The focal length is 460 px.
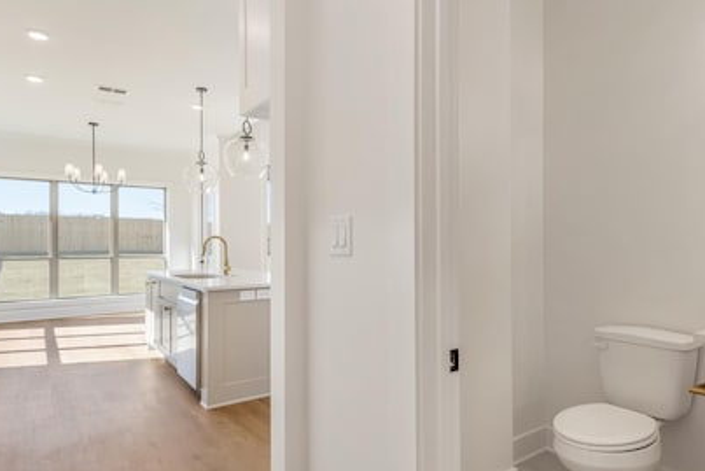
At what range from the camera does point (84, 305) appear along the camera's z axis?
7.59 m

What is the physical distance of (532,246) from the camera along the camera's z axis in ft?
8.86

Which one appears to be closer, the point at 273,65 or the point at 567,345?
the point at 273,65

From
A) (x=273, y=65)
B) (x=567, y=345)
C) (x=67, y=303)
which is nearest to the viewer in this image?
(x=273, y=65)

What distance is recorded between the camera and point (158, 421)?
3280mm

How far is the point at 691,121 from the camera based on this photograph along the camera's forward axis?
6.89ft

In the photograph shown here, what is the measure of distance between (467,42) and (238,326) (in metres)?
2.64

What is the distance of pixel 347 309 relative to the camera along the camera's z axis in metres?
1.37

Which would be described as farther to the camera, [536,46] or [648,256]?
[536,46]

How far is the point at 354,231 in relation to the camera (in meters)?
1.35

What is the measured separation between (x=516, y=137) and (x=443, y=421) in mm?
1964

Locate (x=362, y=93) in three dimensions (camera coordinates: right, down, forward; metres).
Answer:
(0.03, -0.40, 1.32)

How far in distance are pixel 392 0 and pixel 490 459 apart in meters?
2.02

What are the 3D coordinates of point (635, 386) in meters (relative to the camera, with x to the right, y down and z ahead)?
(1.34, 0.71, 2.08)

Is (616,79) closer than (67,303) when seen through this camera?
Yes

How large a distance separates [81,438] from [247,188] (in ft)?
15.4

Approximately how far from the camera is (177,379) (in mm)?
4272

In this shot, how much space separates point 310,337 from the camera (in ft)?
5.07

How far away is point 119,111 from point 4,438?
407 cm

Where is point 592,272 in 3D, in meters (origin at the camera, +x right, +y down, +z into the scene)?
(1.33, 0.21, 2.48)

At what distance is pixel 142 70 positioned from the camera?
4499 millimetres

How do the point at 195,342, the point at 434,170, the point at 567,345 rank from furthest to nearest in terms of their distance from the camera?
the point at 195,342, the point at 567,345, the point at 434,170

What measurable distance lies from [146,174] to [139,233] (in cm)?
104
